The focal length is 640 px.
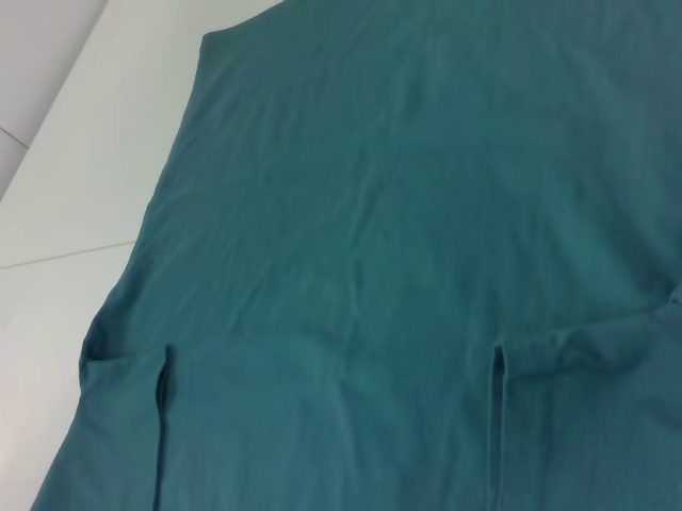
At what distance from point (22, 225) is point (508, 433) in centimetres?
69.5

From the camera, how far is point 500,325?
354 mm

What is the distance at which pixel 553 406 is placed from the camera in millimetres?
313

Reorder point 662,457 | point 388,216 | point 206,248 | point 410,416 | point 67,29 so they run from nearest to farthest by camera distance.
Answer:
point 662,457
point 410,416
point 388,216
point 206,248
point 67,29

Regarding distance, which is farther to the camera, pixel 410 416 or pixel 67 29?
pixel 67 29

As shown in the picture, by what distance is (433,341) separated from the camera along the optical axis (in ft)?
1.225

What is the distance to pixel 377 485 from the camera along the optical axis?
349 mm

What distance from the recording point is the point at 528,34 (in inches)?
18.19

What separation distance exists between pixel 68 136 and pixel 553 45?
668 millimetres

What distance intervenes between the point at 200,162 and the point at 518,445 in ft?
1.421

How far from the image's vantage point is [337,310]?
0.429 meters

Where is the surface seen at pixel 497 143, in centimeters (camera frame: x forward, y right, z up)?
(42.5, 9.8, 7.5)

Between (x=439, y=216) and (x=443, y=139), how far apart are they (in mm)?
66

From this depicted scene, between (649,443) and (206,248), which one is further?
(206,248)

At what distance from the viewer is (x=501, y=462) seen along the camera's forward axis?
31.6cm

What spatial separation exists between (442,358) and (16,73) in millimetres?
869

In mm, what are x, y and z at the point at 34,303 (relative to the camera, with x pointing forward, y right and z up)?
(681, -327, -49)

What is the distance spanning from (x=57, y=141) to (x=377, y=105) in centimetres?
55.9

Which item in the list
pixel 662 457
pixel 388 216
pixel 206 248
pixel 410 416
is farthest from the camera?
pixel 206 248

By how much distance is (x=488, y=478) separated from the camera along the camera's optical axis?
316mm

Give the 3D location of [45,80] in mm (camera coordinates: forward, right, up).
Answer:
(993, -460, 270)

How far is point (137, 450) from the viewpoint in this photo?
0.463 meters

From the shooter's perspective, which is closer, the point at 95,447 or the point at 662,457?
the point at 662,457
